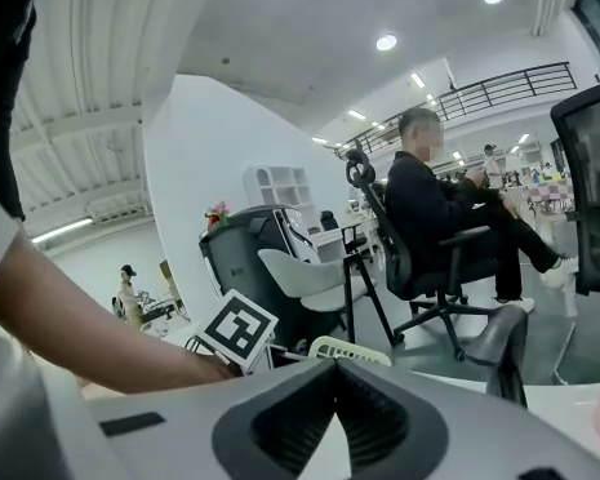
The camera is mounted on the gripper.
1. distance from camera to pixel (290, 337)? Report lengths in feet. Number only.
3.9
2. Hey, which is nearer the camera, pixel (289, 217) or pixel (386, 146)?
pixel (289, 217)
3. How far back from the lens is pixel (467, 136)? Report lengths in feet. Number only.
11.8
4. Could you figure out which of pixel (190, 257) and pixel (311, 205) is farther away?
pixel (311, 205)
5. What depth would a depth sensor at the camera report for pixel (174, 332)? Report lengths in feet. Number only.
4.0
